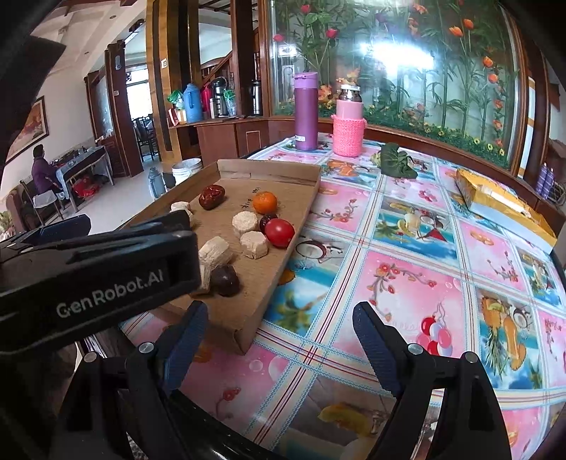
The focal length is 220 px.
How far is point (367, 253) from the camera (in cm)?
22.5
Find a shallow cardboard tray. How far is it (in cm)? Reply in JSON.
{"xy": [234, 318], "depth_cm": 16.7}
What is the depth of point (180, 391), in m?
0.117
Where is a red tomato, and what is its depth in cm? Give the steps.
Location: (279, 232)
Endpoints: (265, 224), (291, 239)
Span in pixels = sqrt((291 - 265)**2 + (239 - 224)**2) = 30 px
Actual span ~ 3.2 cm
Distance = focal length * actual span / span in pixels = 220 * 3.2 / 30 = 23.5 cm
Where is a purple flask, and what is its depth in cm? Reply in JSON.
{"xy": [305, 82], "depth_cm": 42.3}
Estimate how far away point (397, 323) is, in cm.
15.5
